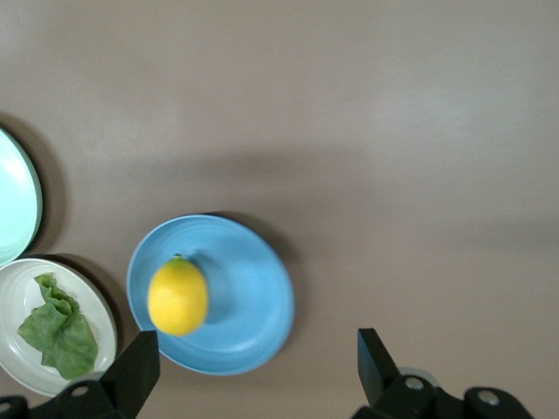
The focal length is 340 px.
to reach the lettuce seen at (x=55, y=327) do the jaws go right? no
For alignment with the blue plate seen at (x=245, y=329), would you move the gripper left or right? left
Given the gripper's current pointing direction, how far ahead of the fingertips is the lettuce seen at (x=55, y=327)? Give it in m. 0.258 m
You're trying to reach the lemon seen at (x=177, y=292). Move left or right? left
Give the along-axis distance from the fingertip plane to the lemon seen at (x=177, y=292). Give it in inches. 7.0 in
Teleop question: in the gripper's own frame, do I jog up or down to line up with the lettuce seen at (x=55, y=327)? down
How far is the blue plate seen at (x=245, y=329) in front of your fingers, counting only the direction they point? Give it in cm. 22.7 cm
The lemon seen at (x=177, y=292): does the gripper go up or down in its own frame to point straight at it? down
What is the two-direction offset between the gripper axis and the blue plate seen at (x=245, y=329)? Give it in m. left 0.030 m, down 0.108 m
